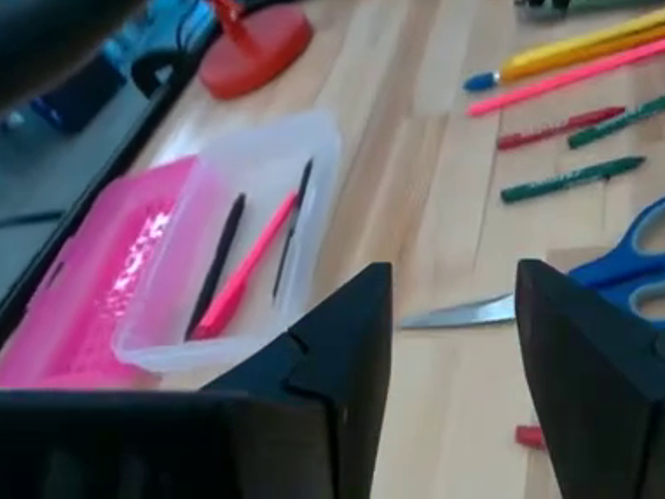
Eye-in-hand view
Horizontally, the red pencil at (512, 140) is offset from the gripper to the right.
For the fingertips to be even with the red pencil at (512, 140), the arm must advance 287 mm.
